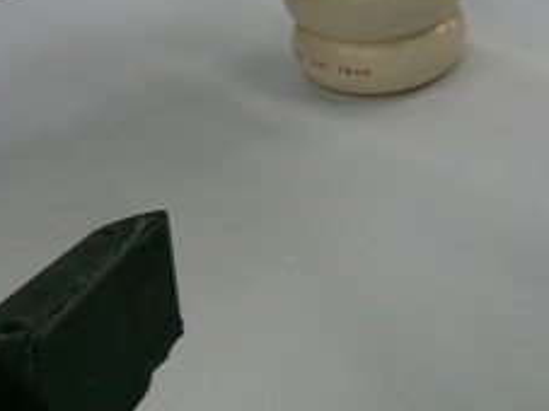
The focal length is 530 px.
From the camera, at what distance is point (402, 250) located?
207 millimetres

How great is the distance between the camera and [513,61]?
11.45 inches

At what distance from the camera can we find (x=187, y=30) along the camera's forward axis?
40.9 cm

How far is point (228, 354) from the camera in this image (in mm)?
191

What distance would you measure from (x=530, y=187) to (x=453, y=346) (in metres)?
0.088

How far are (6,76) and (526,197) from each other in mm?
359

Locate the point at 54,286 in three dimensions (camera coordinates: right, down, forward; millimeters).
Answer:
(-27, 10, 72)

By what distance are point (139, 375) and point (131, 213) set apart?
184 millimetres

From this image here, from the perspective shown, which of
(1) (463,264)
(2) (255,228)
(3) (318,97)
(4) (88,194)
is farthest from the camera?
(3) (318,97)

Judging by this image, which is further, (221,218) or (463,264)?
(221,218)

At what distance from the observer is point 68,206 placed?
273 millimetres

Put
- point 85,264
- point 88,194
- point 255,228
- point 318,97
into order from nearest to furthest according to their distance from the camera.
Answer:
point 85,264 → point 255,228 → point 88,194 → point 318,97

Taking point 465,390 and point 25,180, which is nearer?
point 465,390

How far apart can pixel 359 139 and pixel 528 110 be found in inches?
3.54

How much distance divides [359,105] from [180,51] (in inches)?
6.06

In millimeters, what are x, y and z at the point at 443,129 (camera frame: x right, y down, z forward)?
(86, -39, 257)

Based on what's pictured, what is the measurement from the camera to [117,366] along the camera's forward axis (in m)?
0.077

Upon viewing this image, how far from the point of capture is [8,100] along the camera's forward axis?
0.373 m

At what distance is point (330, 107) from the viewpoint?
29.3 cm

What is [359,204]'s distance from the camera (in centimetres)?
23.1

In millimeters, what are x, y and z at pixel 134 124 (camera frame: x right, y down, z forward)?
(-78, -47, 319)

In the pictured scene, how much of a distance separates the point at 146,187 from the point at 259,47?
0.145m

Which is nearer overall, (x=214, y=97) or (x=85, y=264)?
(x=85, y=264)
